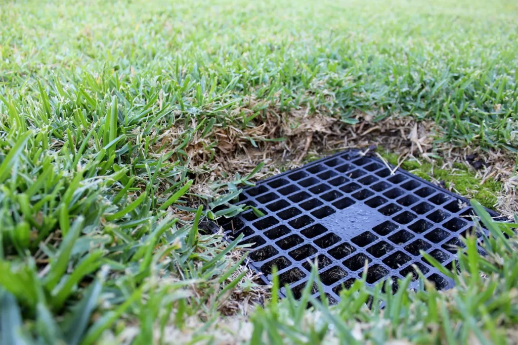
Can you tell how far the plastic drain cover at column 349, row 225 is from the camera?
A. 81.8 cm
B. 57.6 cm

A. 81.8 cm

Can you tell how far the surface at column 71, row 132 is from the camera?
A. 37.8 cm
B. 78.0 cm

B. 78.0 cm

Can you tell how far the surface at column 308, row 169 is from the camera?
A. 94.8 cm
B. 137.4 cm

A. 94.8 cm

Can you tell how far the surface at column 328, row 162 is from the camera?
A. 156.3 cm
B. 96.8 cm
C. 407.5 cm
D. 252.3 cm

B. 96.8 cm

